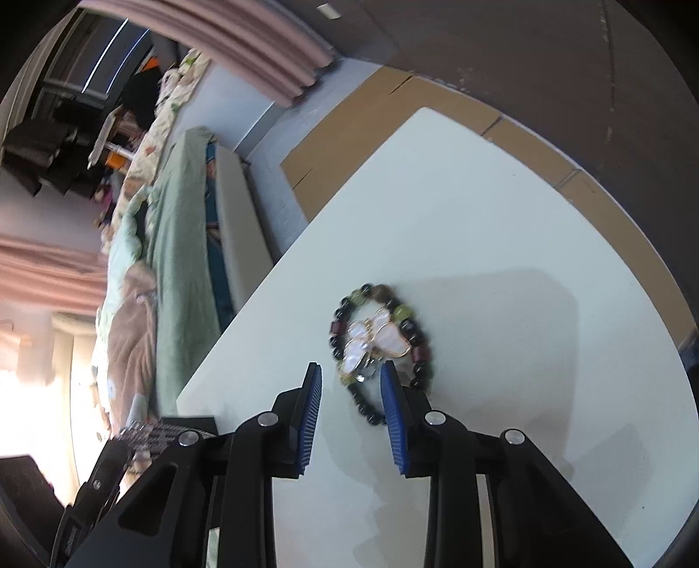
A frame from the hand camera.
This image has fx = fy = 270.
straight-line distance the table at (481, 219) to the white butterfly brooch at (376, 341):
8.1 cm
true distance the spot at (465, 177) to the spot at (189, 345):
46.8 cm
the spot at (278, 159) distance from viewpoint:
116.0 cm
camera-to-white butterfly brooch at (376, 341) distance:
13.7 cm
